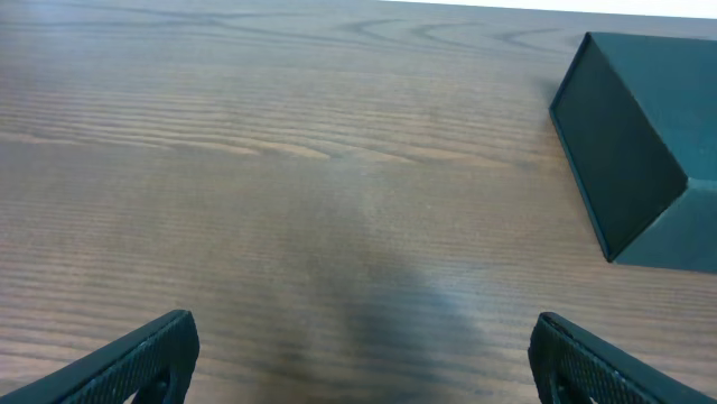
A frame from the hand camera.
[request] how much sideways and how much vertical for the gripper to target the box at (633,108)
Reply in plain English.
[reply] Correction is 0.184 m right and 0.023 m up.
[request] With 0.08 m more along my pointing direction, would I still be short of the box? Yes or no?
[reply] Yes.
